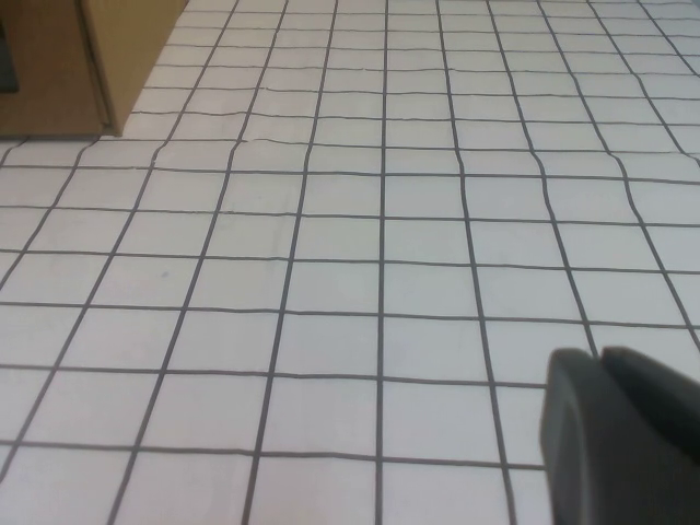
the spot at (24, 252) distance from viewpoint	0.358 m
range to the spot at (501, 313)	0.317 m
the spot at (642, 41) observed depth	0.559 m
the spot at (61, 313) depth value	0.322 m
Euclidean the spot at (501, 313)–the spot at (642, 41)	0.367 m
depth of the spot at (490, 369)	0.291 m
